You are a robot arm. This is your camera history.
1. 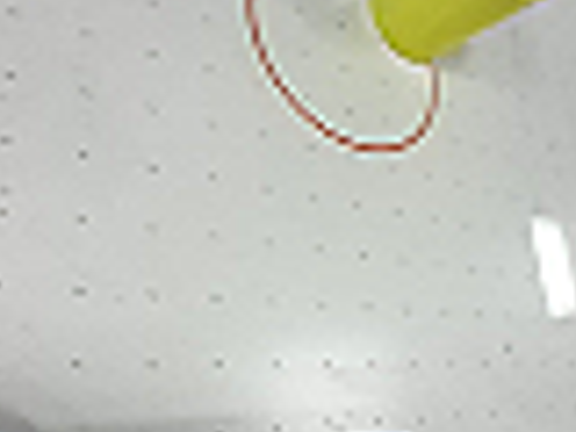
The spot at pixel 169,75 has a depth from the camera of 29.5 cm.
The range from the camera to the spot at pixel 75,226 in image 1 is 25.4 cm.
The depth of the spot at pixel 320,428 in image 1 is 27.5 cm.
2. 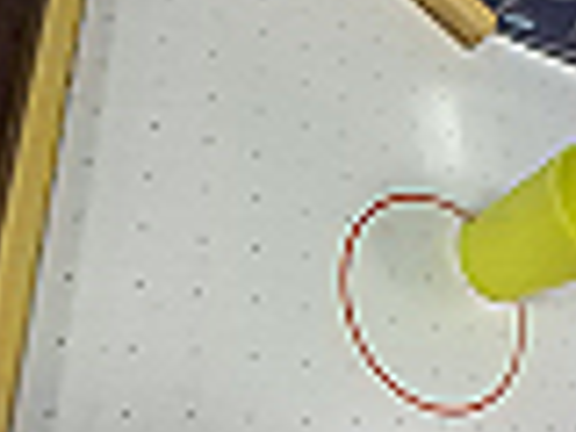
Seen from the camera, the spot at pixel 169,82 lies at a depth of 32.7 cm.
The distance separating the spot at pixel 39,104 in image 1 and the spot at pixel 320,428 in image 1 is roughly 16.8 cm.
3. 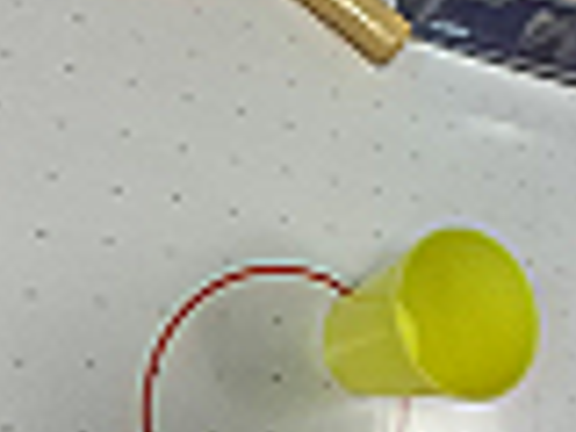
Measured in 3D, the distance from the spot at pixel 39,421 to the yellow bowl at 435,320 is 17.3 cm.
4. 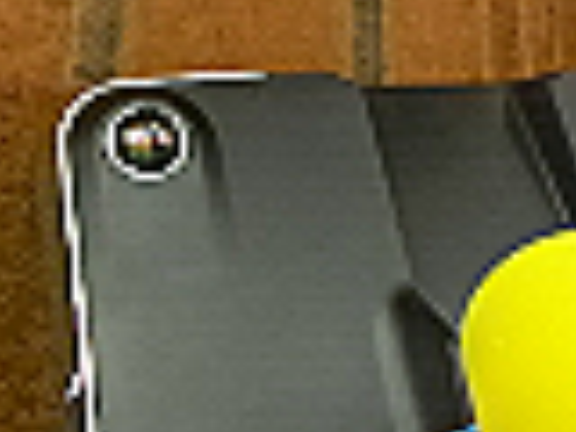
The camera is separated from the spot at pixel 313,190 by 48.0 cm.
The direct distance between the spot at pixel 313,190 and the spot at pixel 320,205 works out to 1.2 cm.
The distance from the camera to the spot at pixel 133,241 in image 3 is 29.5 cm.
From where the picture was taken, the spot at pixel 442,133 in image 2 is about 40.0 cm away.
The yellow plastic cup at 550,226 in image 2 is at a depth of 30.0 cm.
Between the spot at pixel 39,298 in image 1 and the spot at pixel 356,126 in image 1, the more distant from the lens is the spot at pixel 356,126 in image 1.
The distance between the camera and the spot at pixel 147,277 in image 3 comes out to 29.1 cm.
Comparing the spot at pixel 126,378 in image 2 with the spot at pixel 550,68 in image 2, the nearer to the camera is the spot at pixel 126,378 in image 2.
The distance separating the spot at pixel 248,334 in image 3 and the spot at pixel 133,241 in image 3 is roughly 6.4 cm.
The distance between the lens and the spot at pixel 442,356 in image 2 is 33.4 cm.
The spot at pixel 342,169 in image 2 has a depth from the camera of 35.3 cm.
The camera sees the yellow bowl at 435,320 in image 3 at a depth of 31.3 cm.
